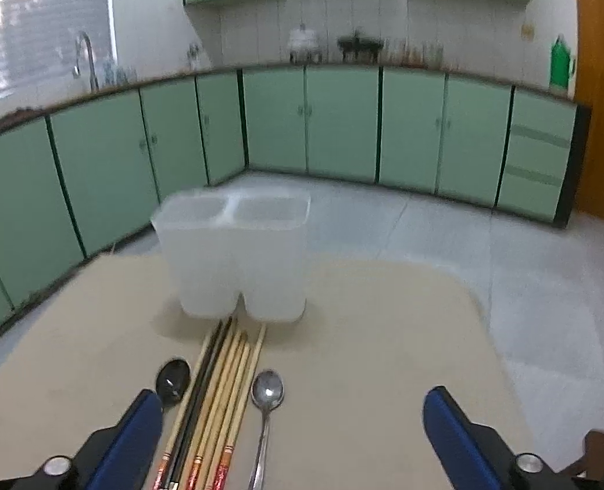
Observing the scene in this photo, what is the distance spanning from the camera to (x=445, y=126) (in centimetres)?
180.0

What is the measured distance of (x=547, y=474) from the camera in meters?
0.054

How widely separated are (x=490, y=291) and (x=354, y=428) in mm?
1203

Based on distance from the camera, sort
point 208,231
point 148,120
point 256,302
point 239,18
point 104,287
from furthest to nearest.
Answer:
point 239,18
point 148,120
point 104,287
point 256,302
point 208,231

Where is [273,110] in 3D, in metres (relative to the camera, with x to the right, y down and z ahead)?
(-0.181, -0.894, 2.227)

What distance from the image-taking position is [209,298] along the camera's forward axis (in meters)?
0.363

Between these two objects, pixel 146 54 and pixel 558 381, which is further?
pixel 146 54

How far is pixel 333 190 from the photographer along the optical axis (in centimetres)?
216.5

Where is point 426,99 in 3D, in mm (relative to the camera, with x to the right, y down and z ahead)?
(682, -821, 1777)

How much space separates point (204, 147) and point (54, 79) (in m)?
1.032

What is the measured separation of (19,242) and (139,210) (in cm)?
65.6

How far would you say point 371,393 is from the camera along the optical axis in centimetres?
28.6

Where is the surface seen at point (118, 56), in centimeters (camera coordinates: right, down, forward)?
(-114.7, -125.6, 183.6)

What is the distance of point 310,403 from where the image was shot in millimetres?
279

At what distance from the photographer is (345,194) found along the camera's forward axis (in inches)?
82.46

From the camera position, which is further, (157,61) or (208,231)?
(157,61)

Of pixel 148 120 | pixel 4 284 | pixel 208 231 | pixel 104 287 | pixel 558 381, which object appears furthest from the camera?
pixel 148 120

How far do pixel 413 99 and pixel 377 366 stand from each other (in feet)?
6.070

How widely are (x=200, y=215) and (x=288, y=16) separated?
2.651 m

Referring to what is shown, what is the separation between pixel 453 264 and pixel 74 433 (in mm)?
1445

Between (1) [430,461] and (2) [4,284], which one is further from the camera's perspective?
(2) [4,284]

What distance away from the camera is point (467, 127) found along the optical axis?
1737mm

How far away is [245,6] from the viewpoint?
2435 millimetres
